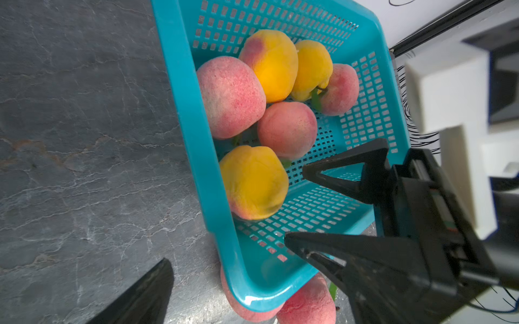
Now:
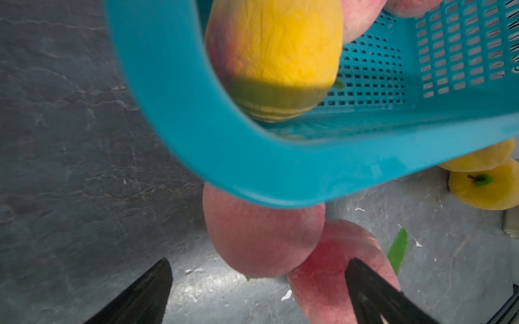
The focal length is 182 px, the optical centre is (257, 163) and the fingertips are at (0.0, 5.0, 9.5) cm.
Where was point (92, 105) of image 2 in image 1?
[150, 236]
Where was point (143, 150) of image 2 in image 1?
[180, 254]
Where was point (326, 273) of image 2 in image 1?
[295, 308]
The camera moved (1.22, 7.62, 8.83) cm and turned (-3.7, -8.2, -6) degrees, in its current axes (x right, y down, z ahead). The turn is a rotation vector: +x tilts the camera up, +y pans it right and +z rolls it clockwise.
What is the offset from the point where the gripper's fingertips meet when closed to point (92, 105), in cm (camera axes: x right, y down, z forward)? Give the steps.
Match in image 1: (150, 236)
Lens distortion: small, but non-square pixels can throw off triangulation
Depth by eye ≈ 10.6 cm
Right of the camera ≈ -9.7 cm
Down from the camera ≈ -3.2 cm
From the fingertips = (right, down, depth) − fingertips = (-9.7, -3.2, 10.6) − (0.0, 5.0, 9.5) = (-9.7, -8.2, 1.1) cm
Between the fingers? no
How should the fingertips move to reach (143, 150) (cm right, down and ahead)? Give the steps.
Match in image 1: (180, 254)
Lens distortion: small, but non-square pixels can throw off triangulation
Depth by eye ≈ 11.6 cm
Right of the camera = (x − centre x) × depth / focal length = (143 − 257) × 11.6 / 182 = -7.3 cm
Down from the camera = (y − centre y) × depth / focal length = (150 − 163) × 11.6 / 182 = -0.8 cm
From the fingertips = (right, down, depth) − fingertips = (-7.3, -0.8, 11.6) − (0.0, 5.0, 9.5) = (-7.3, -5.8, 2.1) cm
Between the fingers? no
